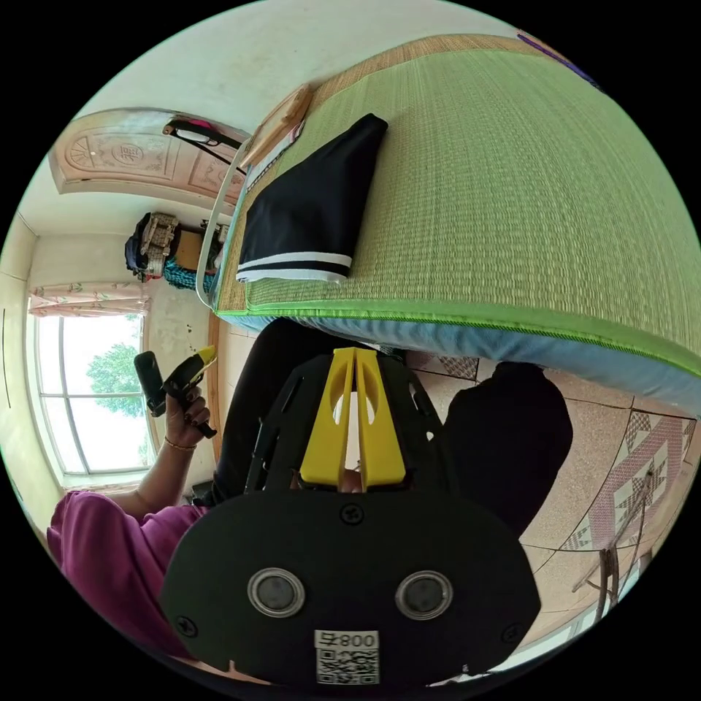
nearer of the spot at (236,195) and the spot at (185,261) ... spot at (236,195)
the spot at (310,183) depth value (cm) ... 30
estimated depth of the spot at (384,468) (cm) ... 6
